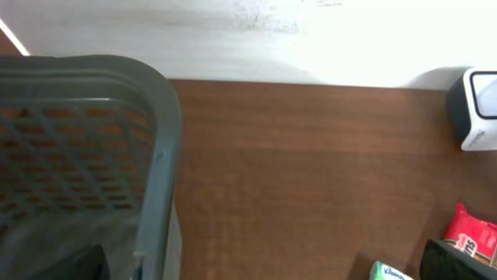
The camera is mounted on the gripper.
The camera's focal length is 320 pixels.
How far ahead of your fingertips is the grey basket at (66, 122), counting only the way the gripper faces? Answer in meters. 0.190 m
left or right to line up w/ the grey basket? Left
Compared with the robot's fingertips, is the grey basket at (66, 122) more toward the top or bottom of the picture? Top
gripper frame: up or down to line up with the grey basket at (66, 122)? Down
